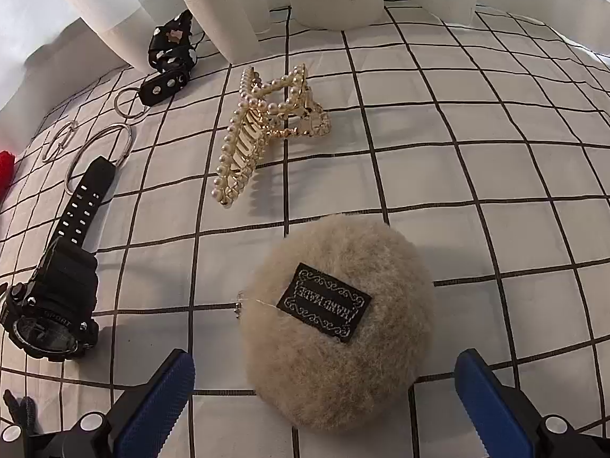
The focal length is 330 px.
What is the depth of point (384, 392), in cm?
9.4
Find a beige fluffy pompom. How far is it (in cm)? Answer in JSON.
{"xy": [338, 333], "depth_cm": 9.4}
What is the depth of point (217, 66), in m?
0.226
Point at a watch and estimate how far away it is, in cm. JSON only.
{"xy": [57, 291], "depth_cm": 11.0}
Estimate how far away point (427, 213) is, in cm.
14.9
